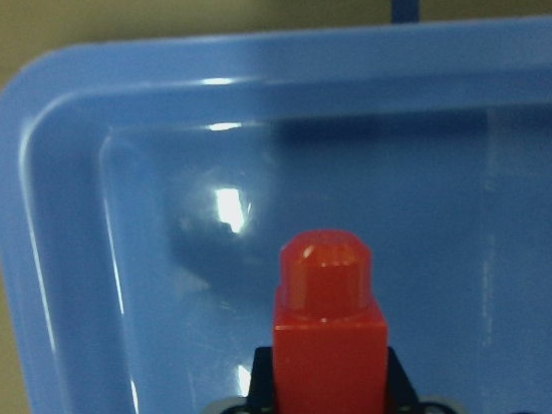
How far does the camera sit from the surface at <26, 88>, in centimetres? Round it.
Approximately 16 cm.

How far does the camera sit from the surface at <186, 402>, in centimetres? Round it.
Approximately 22 cm.

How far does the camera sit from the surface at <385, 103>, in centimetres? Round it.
Approximately 18 cm.

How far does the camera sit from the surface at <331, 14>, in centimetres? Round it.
Approximately 19 cm.

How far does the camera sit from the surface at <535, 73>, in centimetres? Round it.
Approximately 16 cm.

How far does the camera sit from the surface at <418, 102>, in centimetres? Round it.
Approximately 18 cm.

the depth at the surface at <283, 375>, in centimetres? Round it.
Depth: 13 cm.

